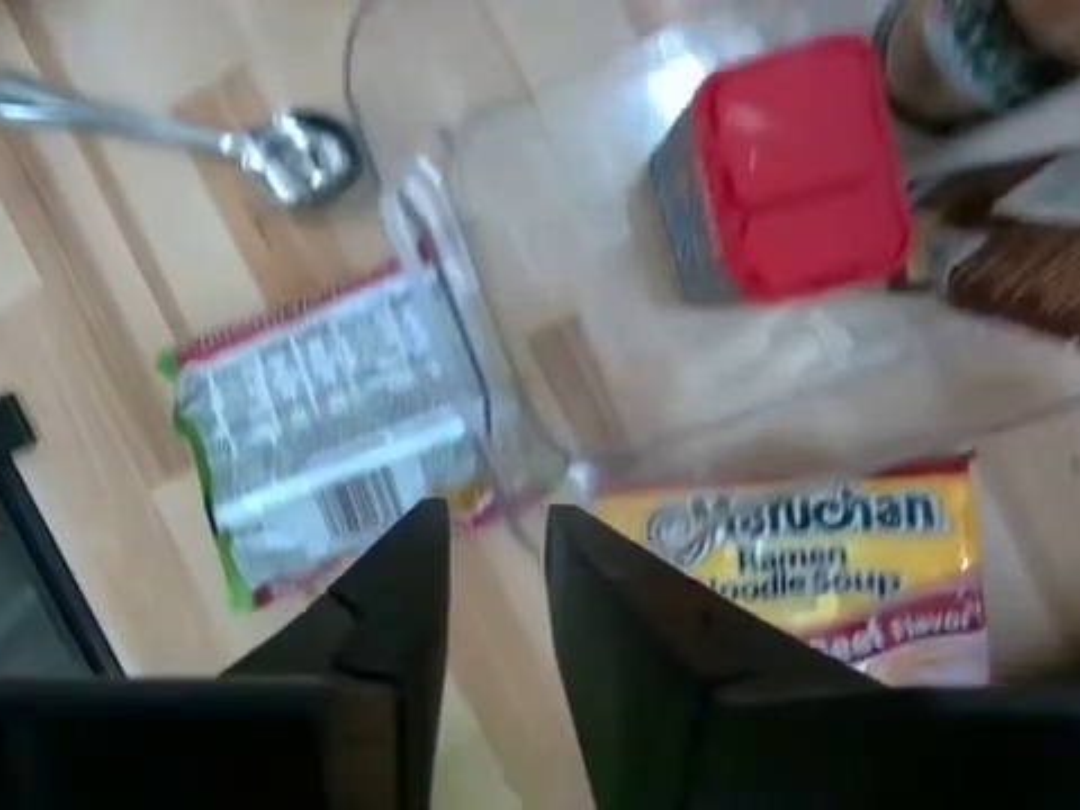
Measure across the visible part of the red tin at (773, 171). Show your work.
Physical size ≈ 6.4 cm
Edges: (751, 59), (799, 296)
Size in pixels = √((799 − 751)² + (296 − 59)²) = 242 px
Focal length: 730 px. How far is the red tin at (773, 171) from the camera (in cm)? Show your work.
Depth = focal length × physical size ÷ size in pixels = 730 × 6.4 ÷ 242 = 19.3 cm
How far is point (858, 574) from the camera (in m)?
0.25
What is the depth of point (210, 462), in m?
0.28
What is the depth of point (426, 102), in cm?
28.7
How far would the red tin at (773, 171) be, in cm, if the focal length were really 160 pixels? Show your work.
Depth = focal length × physical size ÷ size in pixels = 160 × 6.4 ÷ 242 = 4.2 cm
